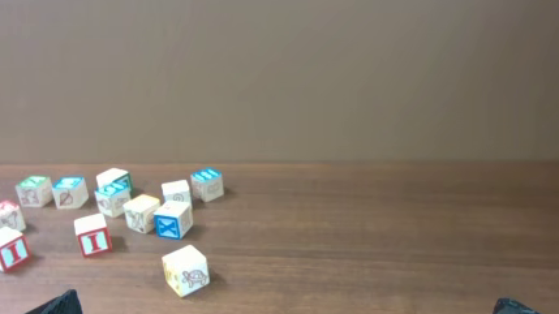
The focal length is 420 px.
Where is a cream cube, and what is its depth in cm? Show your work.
Location: (185, 271)
Edges: (177, 249), (195, 291)
Span in the image = sqrt((195 - 177)^2 + (291 - 249)^2) = 46 px
Real span ≈ 4.1 cm
Distance = focal length * real span / span in the image = 420 * 4.1 / 46 = 37.4 cm
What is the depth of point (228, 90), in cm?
60.9
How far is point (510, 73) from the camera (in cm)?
57.6
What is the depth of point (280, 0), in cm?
55.4
